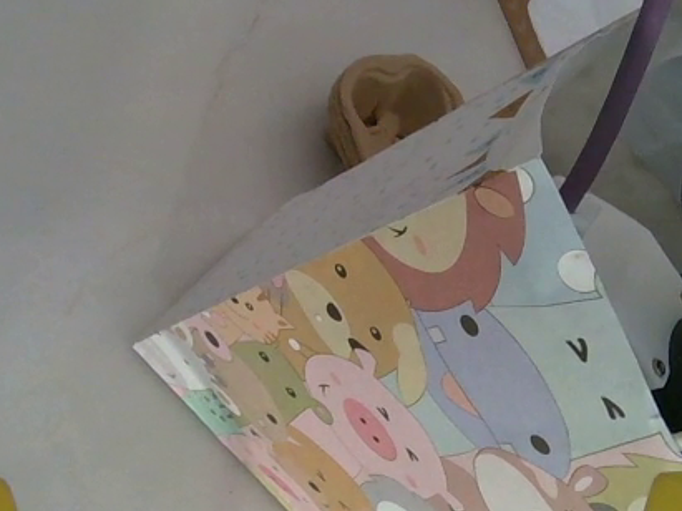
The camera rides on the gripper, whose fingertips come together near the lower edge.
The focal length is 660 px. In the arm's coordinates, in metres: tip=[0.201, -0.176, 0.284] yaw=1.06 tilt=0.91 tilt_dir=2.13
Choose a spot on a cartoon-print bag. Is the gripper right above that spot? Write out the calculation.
Cartoon-print bag: pixel (452, 417)
Spot straight below the gripper: (33, 486)
Offset right in the image ≈ 0.087 m
Offset up in the image ≈ 0.021 m
Image right, in the arm's axes = (cos(yaw), sin(yaw)) = (cos(1.06), sin(1.06)) = (0.489, 0.872)
Image up, in the arm's axes = (-sin(yaw), cos(yaw)) = (-0.872, 0.489)
Move = offset right * image right + offset up * image up = 0.087 * (0.489, 0.872) + 0.021 * (-0.872, 0.489) = (0.024, 0.086) m
Goal = tip + move = (0.201, -0.176) + (0.024, 0.086) = (0.225, -0.090) m
Distance to move = sqrt(0.024^2 + 0.086^2) = 0.089 m
Lined up (within 0.02 m)? 0.089 >= 0.02, so no
